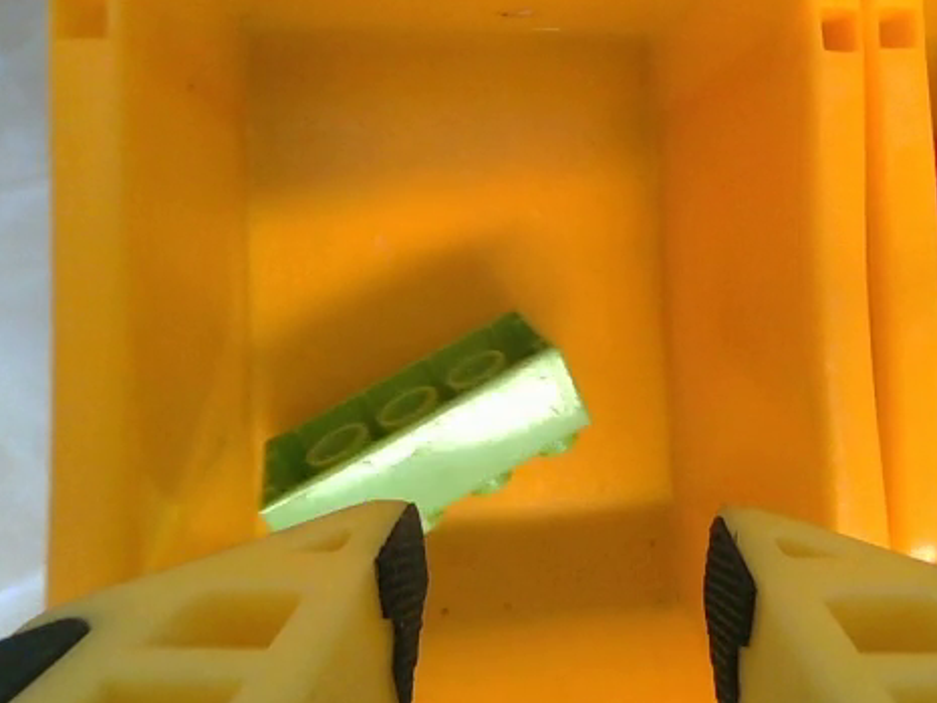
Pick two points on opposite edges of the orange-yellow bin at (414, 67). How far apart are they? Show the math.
True span ≈ 11.8 cm
Edges: (56, 246), (864, 248)
Span in pixels = sqrt((864 - 56)^2 + (248 - 246)^2) = 808 px
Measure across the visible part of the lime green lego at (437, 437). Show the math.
True span ≈ 5.9 cm
Edges: (271, 526), (564, 369)
Span in pixels = sqrt((564 - 271)^2 + (526 - 369)^2) = 332 px
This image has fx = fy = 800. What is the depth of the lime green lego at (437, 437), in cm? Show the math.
Depth = focal length * true span / span in pixels = 800 * 5.9 / 332 = 14.2 cm
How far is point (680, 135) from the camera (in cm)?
18.5
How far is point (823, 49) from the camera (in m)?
0.126
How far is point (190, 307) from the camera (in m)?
0.136
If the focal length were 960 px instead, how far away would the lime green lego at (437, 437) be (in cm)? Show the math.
Depth = focal length * true span / span in pixels = 960 * 5.9 / 332 = 17.1 cm
